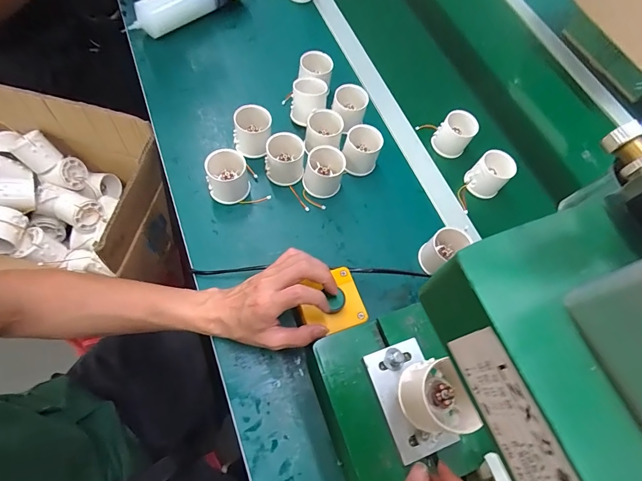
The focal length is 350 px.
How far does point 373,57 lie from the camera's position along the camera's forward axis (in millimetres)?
1067

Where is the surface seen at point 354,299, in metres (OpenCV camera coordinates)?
(0.037, 0.066, 0.394)

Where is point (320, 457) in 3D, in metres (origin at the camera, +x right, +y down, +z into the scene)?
(-0.001, 0.228, 0.373)

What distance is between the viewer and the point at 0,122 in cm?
57.4

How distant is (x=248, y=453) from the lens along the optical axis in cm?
36.7

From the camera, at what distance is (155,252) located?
60.9 centimetres

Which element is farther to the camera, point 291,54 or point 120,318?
point 291,54

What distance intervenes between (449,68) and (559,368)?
4.353 ft

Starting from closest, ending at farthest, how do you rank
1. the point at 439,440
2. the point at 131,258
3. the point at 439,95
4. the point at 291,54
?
the point at 439,440 → the point at 131,258 → the point at 291,54 → the point at 439,95

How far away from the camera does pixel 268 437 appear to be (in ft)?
1.230

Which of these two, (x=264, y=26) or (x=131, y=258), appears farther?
(x=264, y=26)

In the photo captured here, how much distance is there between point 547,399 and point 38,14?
93.9 centimetres

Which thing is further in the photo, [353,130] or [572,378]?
[353,130]

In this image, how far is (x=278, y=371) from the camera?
406mm

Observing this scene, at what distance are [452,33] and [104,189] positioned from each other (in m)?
1.089

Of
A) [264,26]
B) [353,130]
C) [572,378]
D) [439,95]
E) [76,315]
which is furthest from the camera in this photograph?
[439,95]

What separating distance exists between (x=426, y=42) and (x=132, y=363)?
1160 mm

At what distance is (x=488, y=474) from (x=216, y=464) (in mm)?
379

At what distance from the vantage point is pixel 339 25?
74.0 cm

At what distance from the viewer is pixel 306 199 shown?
49.9cm

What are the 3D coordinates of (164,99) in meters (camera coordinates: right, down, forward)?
(-0.364, -0.329, 0.827)

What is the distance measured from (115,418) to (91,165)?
430 millimetres

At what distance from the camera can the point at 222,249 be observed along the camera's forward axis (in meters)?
0.456
